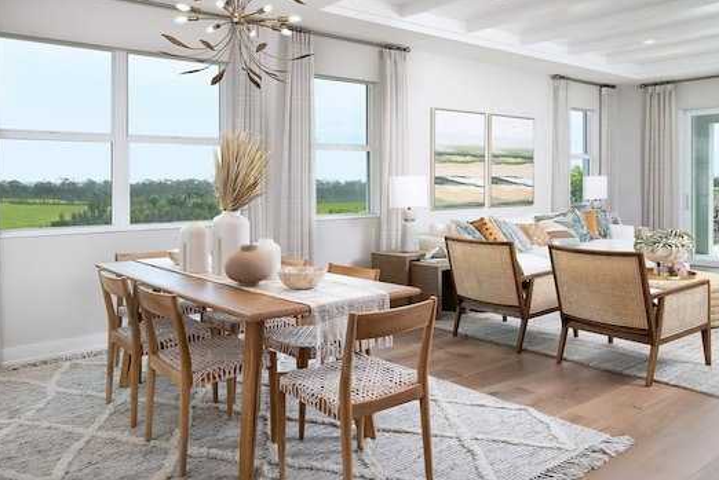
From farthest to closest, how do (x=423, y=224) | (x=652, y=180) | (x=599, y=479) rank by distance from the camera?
(x=652, y=180), (x=423, y=224), (x=599, y=479)

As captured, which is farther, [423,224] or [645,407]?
[423,224]

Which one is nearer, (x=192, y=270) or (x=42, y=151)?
(x=192, y=270)

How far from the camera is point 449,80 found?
6837mm

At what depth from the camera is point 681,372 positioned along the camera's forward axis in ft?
12.5

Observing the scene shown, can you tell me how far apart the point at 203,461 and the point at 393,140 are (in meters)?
4.10

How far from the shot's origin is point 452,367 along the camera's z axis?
4.04 m

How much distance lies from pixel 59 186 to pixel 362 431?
308 cm

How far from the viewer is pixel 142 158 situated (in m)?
4.89

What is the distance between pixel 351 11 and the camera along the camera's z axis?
519 centimetres

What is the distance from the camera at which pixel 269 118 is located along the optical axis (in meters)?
5.41

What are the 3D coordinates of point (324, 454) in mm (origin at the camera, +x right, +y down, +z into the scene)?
(-151, 930, 2694)

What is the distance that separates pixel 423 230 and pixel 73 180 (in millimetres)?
3457

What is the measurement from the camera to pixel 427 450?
2.37 metres

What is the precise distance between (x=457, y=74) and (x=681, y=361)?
402 centimetres

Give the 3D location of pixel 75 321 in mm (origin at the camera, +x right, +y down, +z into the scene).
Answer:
(-2043, 585, 4515)

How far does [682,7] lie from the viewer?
17.6ft

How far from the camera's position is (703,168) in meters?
8.65

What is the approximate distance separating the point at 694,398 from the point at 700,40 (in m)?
5.11

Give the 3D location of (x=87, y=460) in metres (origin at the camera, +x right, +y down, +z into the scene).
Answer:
(-1.17, 0.94, 2.68)

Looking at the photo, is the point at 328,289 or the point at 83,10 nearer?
the point at 328,289

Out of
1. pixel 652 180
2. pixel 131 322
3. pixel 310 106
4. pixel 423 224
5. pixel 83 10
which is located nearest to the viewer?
pixel 131 322

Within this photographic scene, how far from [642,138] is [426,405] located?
795 cm
